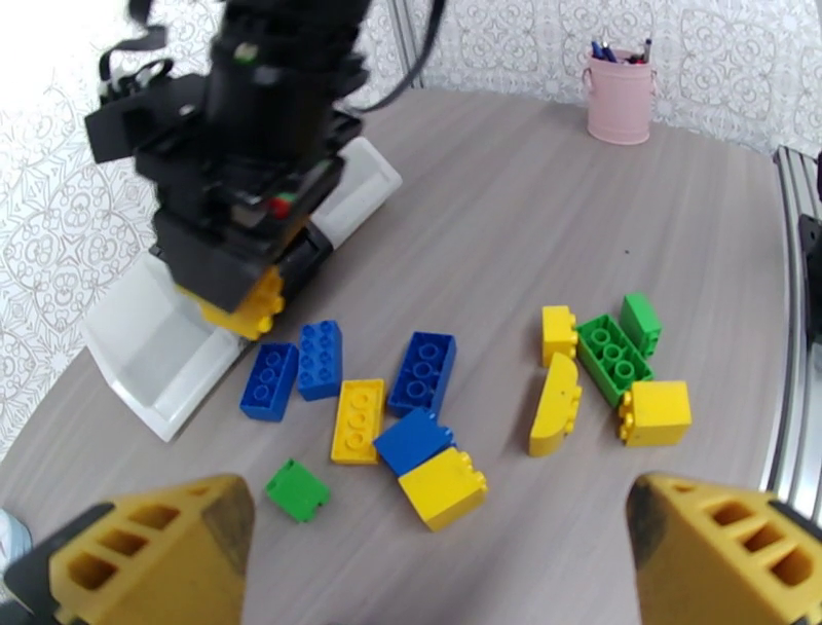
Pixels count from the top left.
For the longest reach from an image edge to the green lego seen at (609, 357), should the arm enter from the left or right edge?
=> left
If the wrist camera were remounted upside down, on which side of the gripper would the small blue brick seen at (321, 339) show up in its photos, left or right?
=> right
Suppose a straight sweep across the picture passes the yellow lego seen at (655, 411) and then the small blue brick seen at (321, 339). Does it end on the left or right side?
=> left
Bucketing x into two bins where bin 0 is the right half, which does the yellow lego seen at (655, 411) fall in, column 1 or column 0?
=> column 0
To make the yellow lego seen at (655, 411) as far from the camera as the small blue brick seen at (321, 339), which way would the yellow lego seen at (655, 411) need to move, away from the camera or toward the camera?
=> away from the camera
